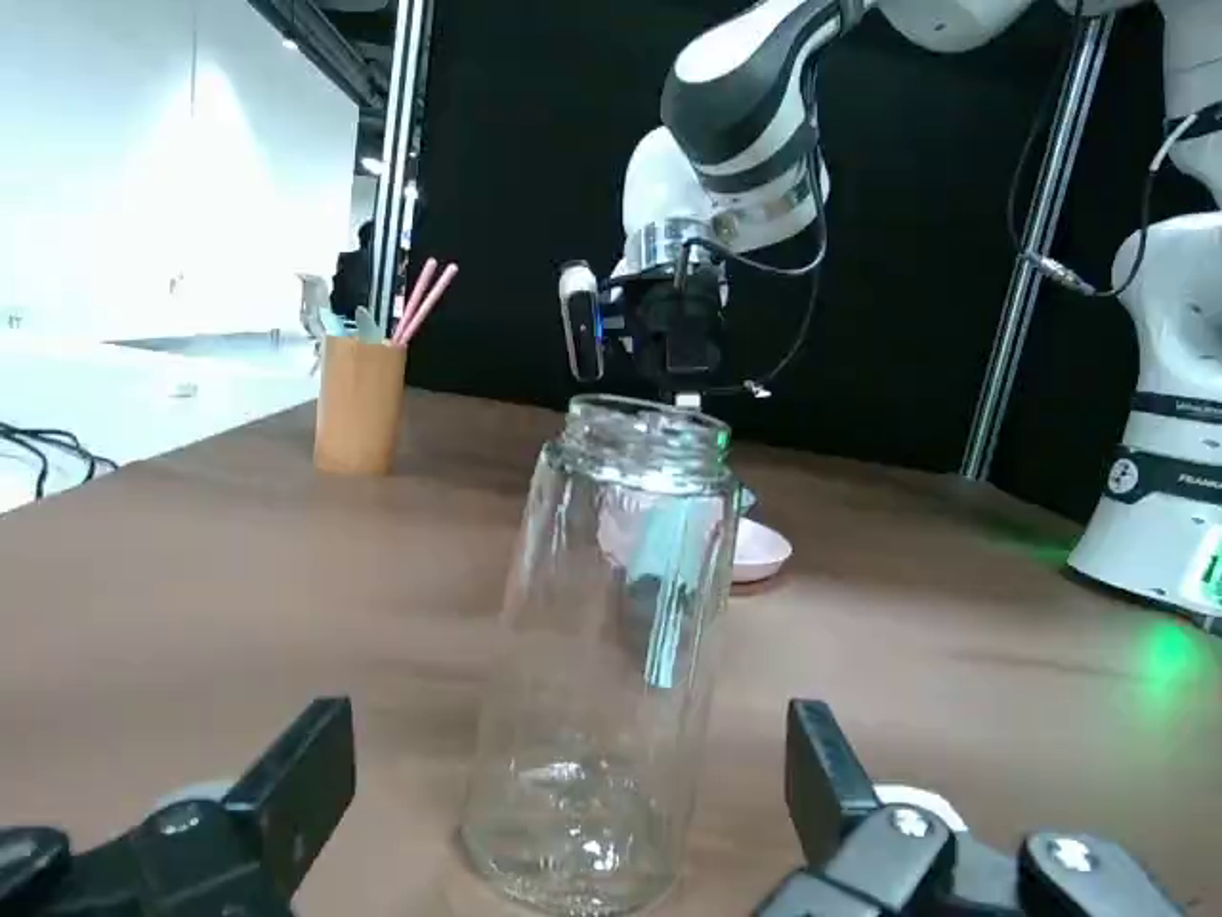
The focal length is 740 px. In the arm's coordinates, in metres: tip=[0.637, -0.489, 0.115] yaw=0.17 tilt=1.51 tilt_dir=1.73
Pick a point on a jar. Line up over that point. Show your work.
Jar: at (611, 746)
Where the gripper would land: below the picture
Error right in the picture ≈ 0.014 m
Error up in the picture ≈ 0.090 m
Picture right, in the arm's axes = (cos(yaw), sin(yaw)) = (cos(0.17), sin(0.17)) = (0.986, 0.169)
Picture up, in the arm's axes = (-sin(yaw), cos(yaw)) = (-0.169, 0.986)
Move = error right * picture right + error up * picture up = 0.014 * (0.986, 0.169) + 0.090 * (-0.169, 0.986) = (-0.001, 0.091) m
Target = tip + move = (0.637, -0.489) + (-0.001, 0.091) = (0.636, -0.398) m
Distance to move = sqrt((-0.001)^2 + 0.091^2) = 0.091 m
Lined up already (within 0.02 m)? 0.091 >= 0.02, so no
